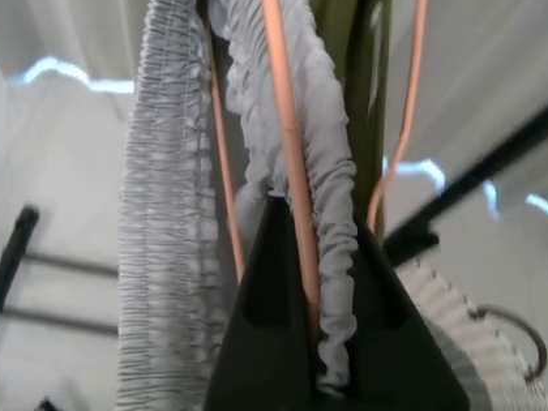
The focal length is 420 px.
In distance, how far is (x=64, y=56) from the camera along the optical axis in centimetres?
126.6

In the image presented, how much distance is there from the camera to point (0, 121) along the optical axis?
1.212m

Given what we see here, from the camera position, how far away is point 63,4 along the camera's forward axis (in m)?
1.080

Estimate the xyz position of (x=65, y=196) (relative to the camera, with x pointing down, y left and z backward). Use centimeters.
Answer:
(-2.6, 57.6, -116.5)

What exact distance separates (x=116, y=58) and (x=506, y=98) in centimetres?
107.3

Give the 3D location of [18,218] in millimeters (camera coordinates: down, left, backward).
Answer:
(33, 659, -1082)

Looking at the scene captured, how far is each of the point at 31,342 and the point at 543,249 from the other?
1.566m

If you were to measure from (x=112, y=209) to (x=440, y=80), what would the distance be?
929 millimetres

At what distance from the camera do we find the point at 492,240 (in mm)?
1399

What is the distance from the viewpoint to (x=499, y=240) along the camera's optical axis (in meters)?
1.405

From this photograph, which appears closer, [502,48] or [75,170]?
[502,48]

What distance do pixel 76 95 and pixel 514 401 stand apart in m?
1.369

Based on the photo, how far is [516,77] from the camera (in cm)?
100.2

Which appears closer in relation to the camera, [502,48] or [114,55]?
[502,48]

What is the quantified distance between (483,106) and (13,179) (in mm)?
1291

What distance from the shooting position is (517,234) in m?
1.431

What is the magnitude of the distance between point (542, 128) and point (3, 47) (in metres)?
1.361

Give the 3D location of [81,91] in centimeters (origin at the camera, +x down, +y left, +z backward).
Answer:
(-35.5, 59.9, -130.9)

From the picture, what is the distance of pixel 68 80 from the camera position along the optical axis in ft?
4.318

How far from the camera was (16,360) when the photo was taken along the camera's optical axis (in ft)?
3.218
